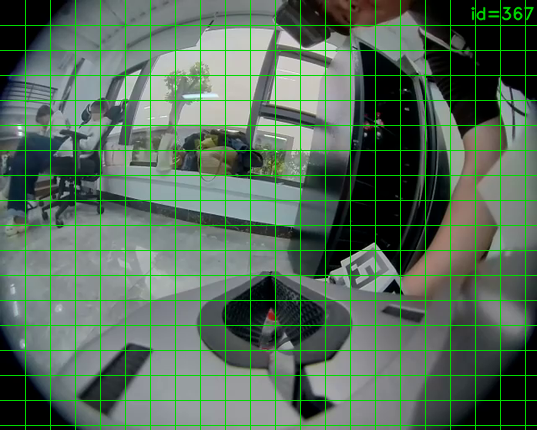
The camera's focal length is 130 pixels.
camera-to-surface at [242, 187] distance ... 33.7 in
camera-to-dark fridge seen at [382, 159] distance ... 17.3 in
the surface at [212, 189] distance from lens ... 33.4 in
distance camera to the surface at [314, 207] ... 20.1 in
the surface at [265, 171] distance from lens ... 45.2 in
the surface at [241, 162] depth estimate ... 35.0 in
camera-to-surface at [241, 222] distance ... 36.3 in
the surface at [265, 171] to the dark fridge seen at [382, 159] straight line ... 35.8 in
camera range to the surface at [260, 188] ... 34.0 in
